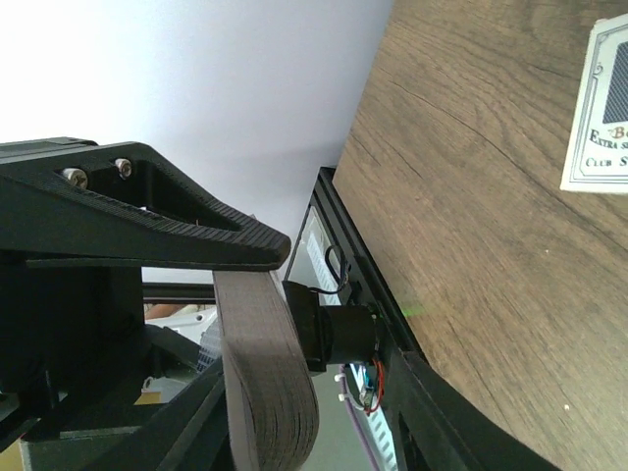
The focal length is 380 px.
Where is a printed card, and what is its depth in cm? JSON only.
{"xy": [599, 108], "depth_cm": 20.1}
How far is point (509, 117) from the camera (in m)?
0.280
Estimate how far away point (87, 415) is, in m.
0.125
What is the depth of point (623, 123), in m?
0.190
